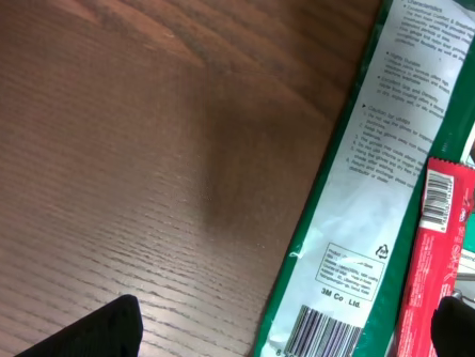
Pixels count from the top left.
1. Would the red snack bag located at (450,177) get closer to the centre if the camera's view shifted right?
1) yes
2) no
1
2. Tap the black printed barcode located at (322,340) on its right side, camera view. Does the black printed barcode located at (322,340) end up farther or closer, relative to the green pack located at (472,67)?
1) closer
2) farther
2
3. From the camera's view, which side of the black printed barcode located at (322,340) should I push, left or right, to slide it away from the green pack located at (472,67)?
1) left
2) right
2
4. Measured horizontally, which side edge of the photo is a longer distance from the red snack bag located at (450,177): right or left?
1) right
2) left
2
